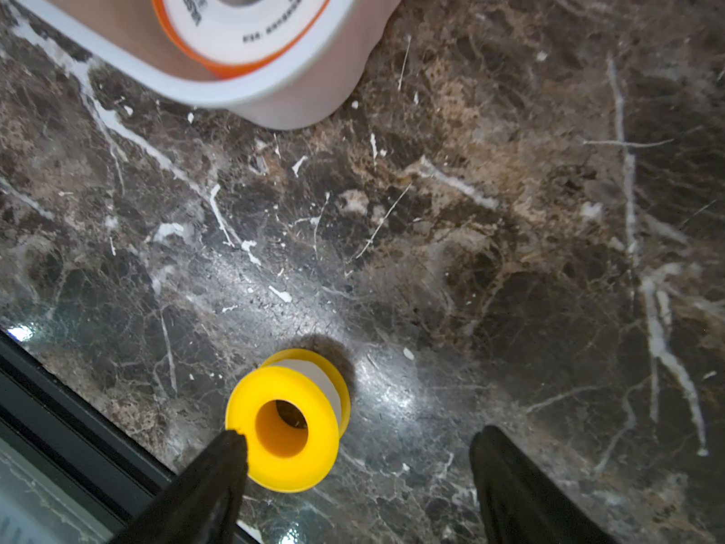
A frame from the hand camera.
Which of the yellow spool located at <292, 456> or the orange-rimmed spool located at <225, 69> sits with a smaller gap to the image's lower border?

the yellow spool

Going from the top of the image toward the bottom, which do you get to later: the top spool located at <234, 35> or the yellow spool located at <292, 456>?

the yellow spool

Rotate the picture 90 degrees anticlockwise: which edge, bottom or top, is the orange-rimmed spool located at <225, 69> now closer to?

bottom

